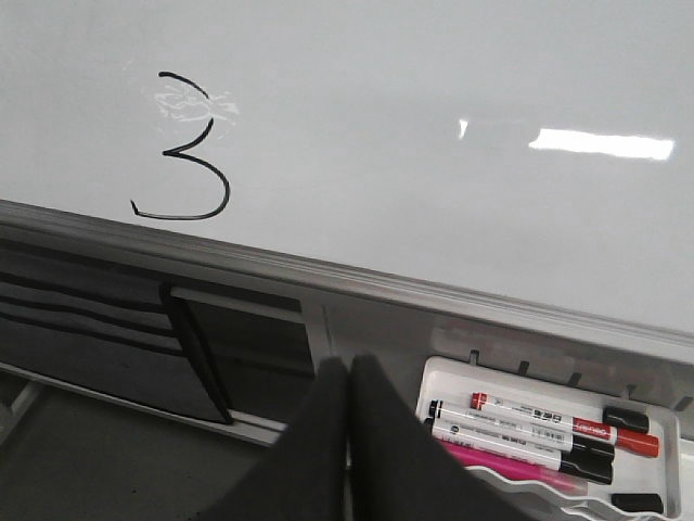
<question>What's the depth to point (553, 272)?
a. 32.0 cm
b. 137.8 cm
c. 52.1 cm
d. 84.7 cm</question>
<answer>a</answer>
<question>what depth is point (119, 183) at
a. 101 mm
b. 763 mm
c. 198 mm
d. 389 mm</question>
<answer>d</answer>
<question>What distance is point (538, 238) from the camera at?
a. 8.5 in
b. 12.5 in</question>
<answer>b</answer>
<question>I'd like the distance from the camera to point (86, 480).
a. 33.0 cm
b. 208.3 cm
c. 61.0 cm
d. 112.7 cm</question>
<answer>d</answer>
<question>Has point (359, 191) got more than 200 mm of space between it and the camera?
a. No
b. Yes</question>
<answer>b</answer>
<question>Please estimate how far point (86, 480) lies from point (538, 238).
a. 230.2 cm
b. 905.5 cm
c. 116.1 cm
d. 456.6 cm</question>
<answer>c</answer>
